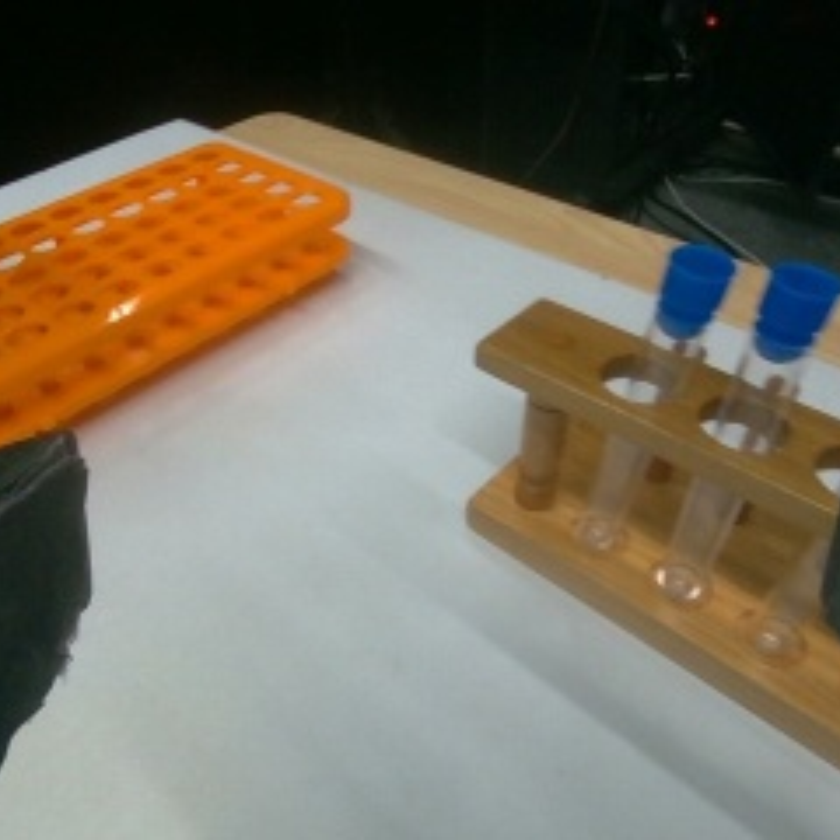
<question>If you covered the half of the photo that doesn't show the orange rack at 71,299, which half would stay visible, right or left?</question>
<answer>left</answer>
<question>Which side border of the image, right or left, has more space between it and the blue cap at 701,267?</question>
<answer>left</answer>
<question>After setting the jaws for the blue cap at 701,267 and then reaching for the orange rack at 71,299, is the jaw gap too wide or too narrow?</question>
<answer>too narrow</answer>
<question>Suppose you set the orange rack at 71,299 and the blue cap at 701,267 one over the other. Which one could fully conceal the other beneath it, the blue cap at 701,267 or the orange rack at 71,299?</question>
<answer>the orange rack</answer>
<question>If the camera rolled a half turn around its lens axis, which side of the image would the orange rack at 71,299 be on, right or left?</question>
<answer>right</answer>
<question>Does the blue cap at 701,267 appear somewhere other than left of the photo's centre?</question>
<answer>yes</answer>
